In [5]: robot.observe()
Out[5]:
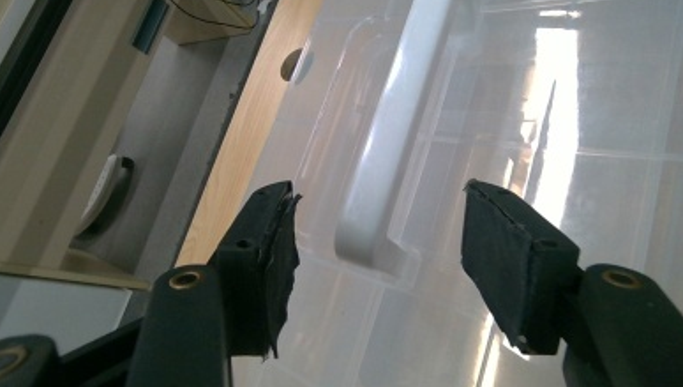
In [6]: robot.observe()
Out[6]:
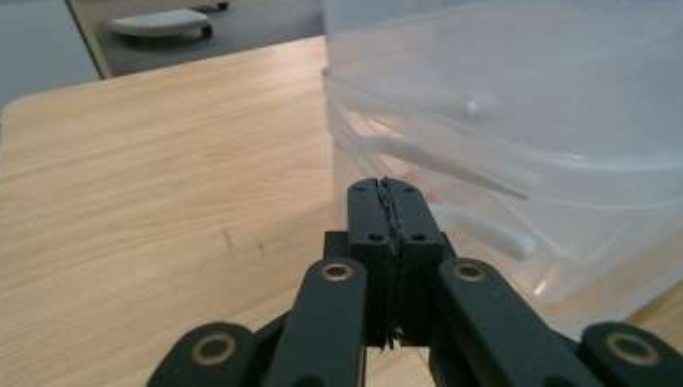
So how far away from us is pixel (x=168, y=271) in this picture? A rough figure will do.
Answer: The depth is 27 centimeters.
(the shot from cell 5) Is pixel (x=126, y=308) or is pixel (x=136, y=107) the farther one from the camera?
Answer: I'd go with pixel (x=136, y=107).
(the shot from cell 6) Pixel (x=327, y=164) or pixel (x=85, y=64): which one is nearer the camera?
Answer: Pixel (x=327, y=164) is closer to the camera.
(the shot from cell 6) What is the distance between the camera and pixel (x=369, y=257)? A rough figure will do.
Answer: 8 centimeters, roughly.
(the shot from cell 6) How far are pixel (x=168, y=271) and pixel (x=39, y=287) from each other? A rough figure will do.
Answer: Estimated: 8 centimeters.
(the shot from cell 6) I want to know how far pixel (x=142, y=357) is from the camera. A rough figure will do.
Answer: It's 22 centimeters away.
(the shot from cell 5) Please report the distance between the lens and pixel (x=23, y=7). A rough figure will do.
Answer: 104 centimeters.
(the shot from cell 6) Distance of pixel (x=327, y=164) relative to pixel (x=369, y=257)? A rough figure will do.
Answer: Somewhere around 27 centimeters.
